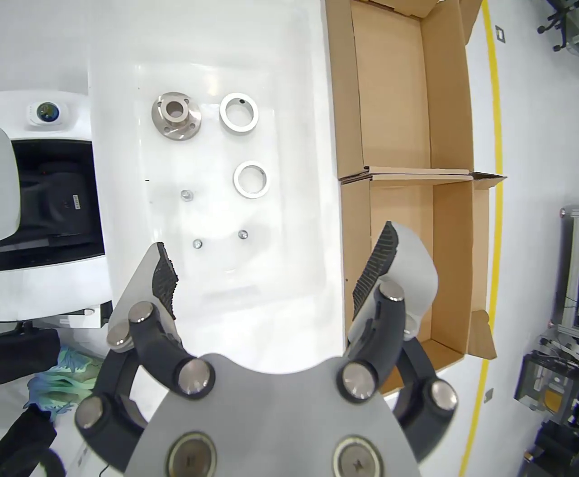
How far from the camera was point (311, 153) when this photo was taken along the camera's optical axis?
0.320 metres

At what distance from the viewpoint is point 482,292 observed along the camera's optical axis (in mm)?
513

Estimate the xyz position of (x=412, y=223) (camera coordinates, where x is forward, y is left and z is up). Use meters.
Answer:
(0.383, -0.246, 0.017)

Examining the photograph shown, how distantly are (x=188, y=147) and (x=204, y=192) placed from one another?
0.060 meters

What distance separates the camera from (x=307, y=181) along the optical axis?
1.054 feet

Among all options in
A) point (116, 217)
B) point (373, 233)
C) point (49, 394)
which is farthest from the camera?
point (49, 394)

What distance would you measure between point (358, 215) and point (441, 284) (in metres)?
0.252

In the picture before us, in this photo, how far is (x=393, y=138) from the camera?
35.7cm

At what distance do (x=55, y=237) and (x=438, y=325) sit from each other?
3.062ft

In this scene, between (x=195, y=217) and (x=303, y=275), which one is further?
(x=303, y=275)

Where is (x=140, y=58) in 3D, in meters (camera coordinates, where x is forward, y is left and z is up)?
(0.249, 0.165, 0.212)

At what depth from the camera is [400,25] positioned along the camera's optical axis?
348 millimetres

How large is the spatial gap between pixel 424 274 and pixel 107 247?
31.3 centimetres

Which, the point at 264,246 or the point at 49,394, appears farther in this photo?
the point at 49,394

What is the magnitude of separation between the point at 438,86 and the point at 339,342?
1.590 ft

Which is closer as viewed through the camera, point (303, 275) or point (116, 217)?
point (116, 217)

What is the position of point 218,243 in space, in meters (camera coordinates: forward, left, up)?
(0.293, 0.080, -0.014)

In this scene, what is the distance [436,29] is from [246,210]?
472 millimetres

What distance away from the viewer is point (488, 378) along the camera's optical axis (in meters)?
1.715

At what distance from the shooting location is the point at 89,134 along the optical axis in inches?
19.56

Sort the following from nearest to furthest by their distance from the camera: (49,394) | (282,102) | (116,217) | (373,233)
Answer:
(116,217) < (282,102) < (373,233) < (49,394)

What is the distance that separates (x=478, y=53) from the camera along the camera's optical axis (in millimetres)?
1355

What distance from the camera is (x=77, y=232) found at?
1.870 ft
